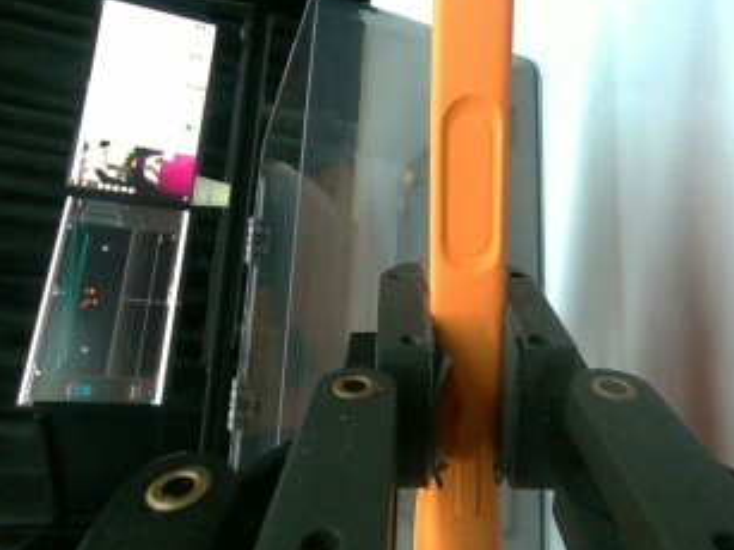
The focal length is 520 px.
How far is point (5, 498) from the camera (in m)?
1.577
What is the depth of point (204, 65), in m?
1.661
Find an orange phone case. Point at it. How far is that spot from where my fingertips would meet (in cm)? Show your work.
Where the fingertips would meet: at (450, 307), depth ≈ 11.4 cm
Orange phone case: at (457, 529), depth ≈ 8.8 cm
Forward = object depth - fingertip depth = 8.8 - 11.4 = -2.6 cm
Right of the fingertips ≈ -0.1 cm
Down from the fingertips ≈ 3.6 cm
Total distance = sqrt(forward^2 + right^2 + down^2) = sqrt((-2.6)^2 + (-0.1)^2 + 3.6^2) = 4.4 cm
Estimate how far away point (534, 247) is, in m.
0.212
